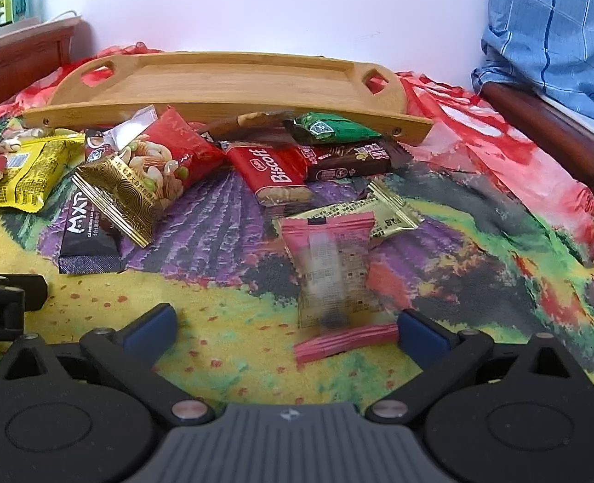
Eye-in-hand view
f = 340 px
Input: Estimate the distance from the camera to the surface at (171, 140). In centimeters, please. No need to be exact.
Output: 19
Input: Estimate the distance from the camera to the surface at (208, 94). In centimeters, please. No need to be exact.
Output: 32
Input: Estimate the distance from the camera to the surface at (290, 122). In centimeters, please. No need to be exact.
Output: 23
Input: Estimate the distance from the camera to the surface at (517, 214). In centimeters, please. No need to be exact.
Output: 22
